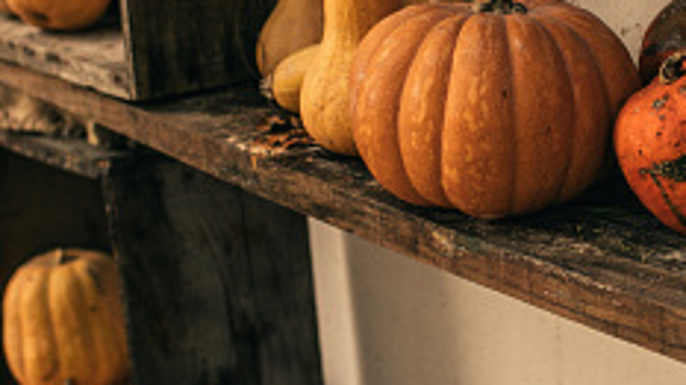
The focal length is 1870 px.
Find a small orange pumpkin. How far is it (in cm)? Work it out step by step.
Position in the image: (487, 101)
Edges: (351, 116), (634, 86)
Apparent size = sqrt((634 - 351)^2 + (116 - 86)^2) = 285 px
Actual size ≈ 19.8 cm
Depth = focal length * actual size / apparent size = 1870 * 19.8 / 285 = 129.9 cm
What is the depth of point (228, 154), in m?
1.516
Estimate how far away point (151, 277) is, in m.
1.812
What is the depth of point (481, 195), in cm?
129.1
